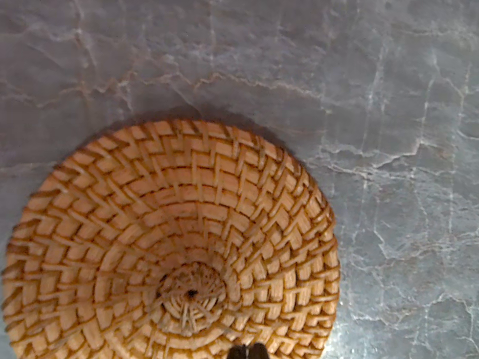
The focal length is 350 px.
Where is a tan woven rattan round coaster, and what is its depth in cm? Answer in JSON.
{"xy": [170, 253], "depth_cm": 11.1}
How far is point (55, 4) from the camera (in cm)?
9.8
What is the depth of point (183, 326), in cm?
11.5
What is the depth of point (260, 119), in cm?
11.4
